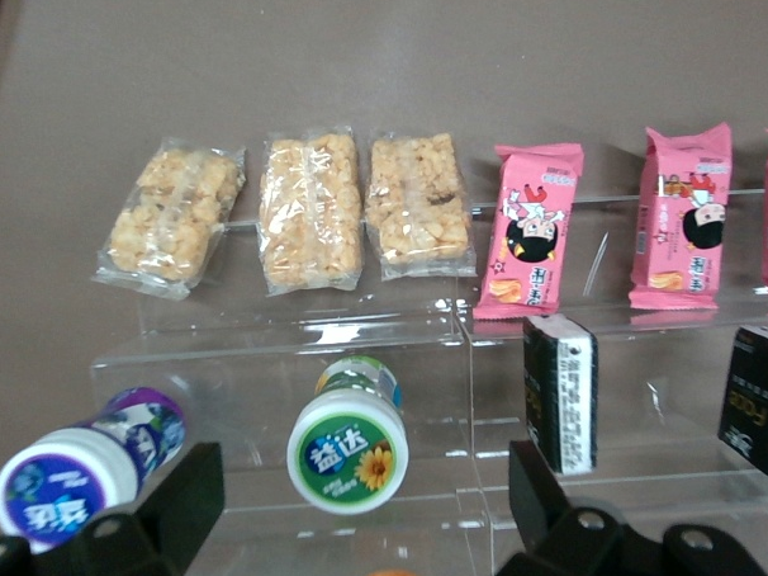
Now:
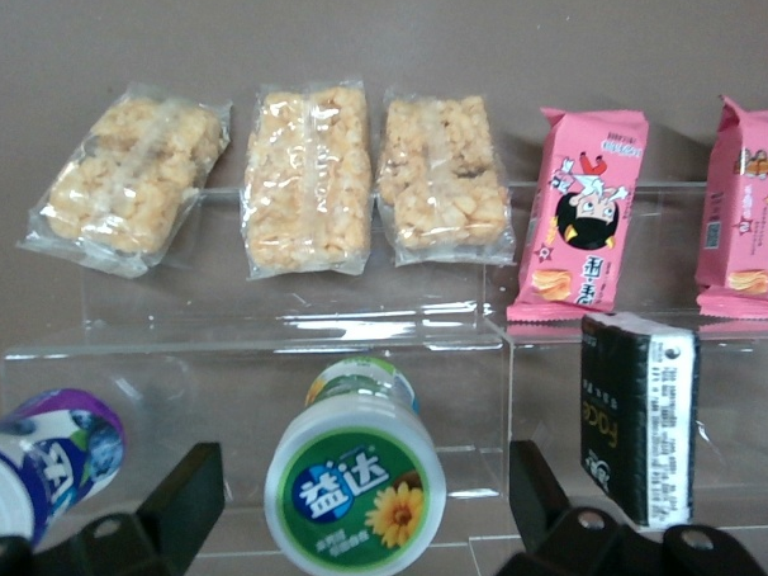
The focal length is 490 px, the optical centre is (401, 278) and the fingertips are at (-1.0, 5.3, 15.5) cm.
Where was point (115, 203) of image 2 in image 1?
[162, 242]
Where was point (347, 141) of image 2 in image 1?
[339, 181]
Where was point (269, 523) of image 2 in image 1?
[291, 477]
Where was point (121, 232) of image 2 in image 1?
[167, 265]
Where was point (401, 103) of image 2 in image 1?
[382, 143]
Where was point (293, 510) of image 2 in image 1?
[306, 468]
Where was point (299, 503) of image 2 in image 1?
[310, 462]
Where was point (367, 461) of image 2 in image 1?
[353, 434]
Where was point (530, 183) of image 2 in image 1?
[492, 204]
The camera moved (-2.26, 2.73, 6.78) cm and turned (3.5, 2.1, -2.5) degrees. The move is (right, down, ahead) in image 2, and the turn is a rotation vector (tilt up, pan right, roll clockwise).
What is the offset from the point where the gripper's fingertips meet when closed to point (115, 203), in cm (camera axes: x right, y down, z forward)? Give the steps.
Match in image 1: (162, 242)
Lens distortion: small
Corrected for the turn = (162, 242) rotated by (-3.5, -2.1, 2.5) degrees = (141, 261)
Parallax in y = 261 - 203 = 58 px
Pixels from centre = 261 - 278 = -17 px
Depth = (focal length * move down - pixels from centre * move ahead) / parallax = (490 * 2.73 - (-17) * 6.78) / 58 = (1337.7 - (-115.26)) / 58 = 1452.96 / 58 = 25.1 cm
Right of the camera = (x - centre x) * depth / focal length = (115 - 401) * 25.1 / 490 = -14.7 cm
Down from the camera = (y - centre y) * depth / focal length = (203 - 278) * 25.1 / 490 = -3.8 cm
Offset = (right, down, depth) - fingertips = (-14.7, -3.8, 25.1) - (-1.0, 5.3, 15.5) = (-13.7, -9.1, 9.6) cm
Between the fingers? no
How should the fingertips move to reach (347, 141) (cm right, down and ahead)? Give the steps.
Match in image 1: (339, 181)
Lens distortion: small
Corrected for the turn = (339, 181) rotated by (-3.5, -2.1, 2.5) degrees = (325, 208)
Parallax in y = 208 - 141 = 67 px
Pixels from centre = 208 - 278 = -70 px
Depth = (focal length * move down - pixels from centre * move ahead) / parallax = (490 * 2.73 - (-70) * 6.78) / 67 = (1337.7 - (-474.6)) / 67 = 1812.3 / 67 = 27.0 cm
Right of the camera = (x - centre x) * depth / focal length = (347 - 401) * 27.0 / 490 = -3.0 cm
Down from the camera = (y - centre y) * depth / focal length = (141 - 278) * 27.0 / 490 = -7.5 cm
Offset = (right, down, depth) - fingertips = (-3.0, -7.5, 27.0) - (-1.0, 5.3, 15.5) = (-2.0, -12.8, 11.5) cm
Between the fingers? no
